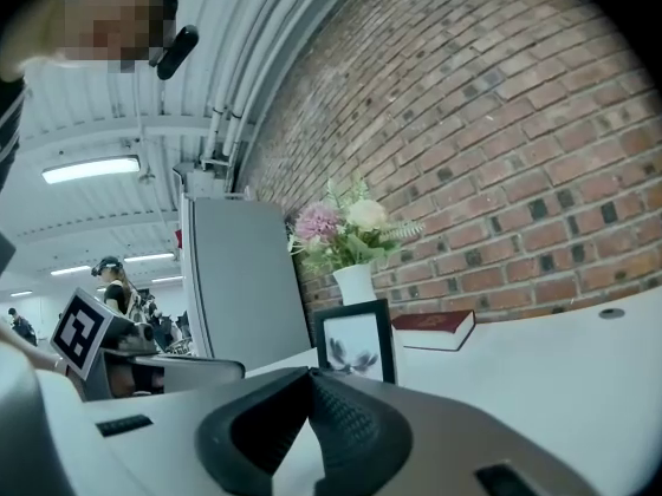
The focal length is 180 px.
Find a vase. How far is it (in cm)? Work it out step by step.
Location: (356, 284)
Edge pixels: (339, 287), (371, 281)
Apparent size = √((371 − 339)² + (287 − 281)²) = 33 px
Real size ≈ 4.7 cm
Depth = focal length × real size / apparent size = 180 × 4.7 / 33 = 25.6 cm
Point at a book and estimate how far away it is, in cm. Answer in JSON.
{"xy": [432, 330], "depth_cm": 32.4}
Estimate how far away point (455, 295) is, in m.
0.401
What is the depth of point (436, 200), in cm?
41.0
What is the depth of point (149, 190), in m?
2.053
